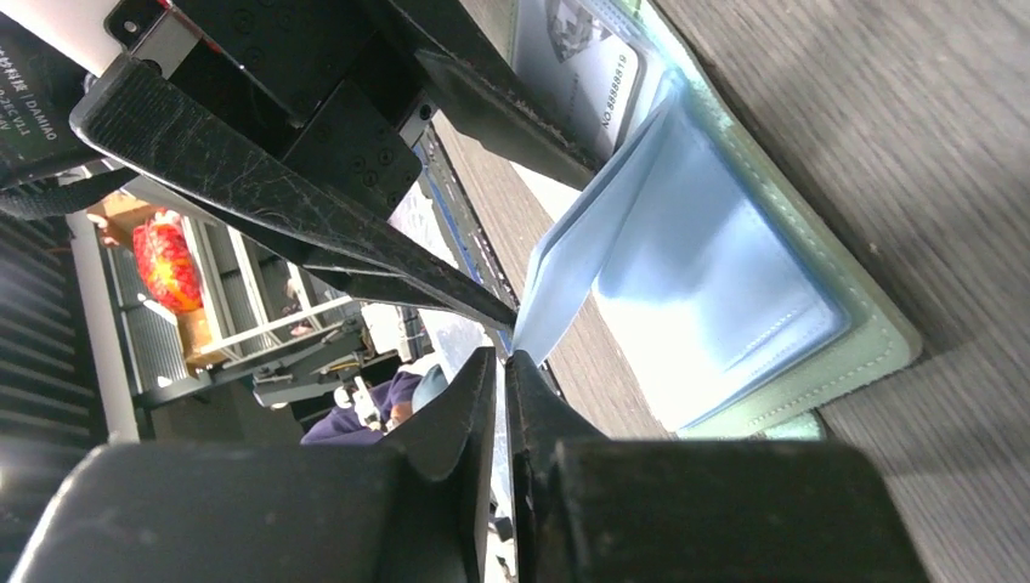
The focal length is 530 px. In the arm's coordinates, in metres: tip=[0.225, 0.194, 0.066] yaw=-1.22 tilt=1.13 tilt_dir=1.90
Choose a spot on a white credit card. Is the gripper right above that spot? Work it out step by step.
White credit card: at (573, 61)
Going straight down, the gripper lands at: (653, 300)
Offset right in the picture ≈ -0.053 m
Offset up in the picture ≈ 0.053 m
Picture right, in the arm's axes = (cos(yaw), sin(yaw)) = (cos(-1.22), sin(-1.22)) = (0.344, -0.939)
Picture up, in the arm's axes = (-sin(yaw), cos(yaw)) = (0.939, 0.344)
Move = offset right × picture right + offset up × picture up = -0.053 × (0.344, -0.939) + 0.053 × (0.939, 0.344) = (0.032, 0.068) m
New position = tip + move = (0.225, 0.194) + (0.032, 0.068) = (0.257, 0.262) m
Length of the move = √(0.032² + 0.068²) = 0.075 m
Lined up (within 0.02 m)? 0.075 ≥ 0.02, so no
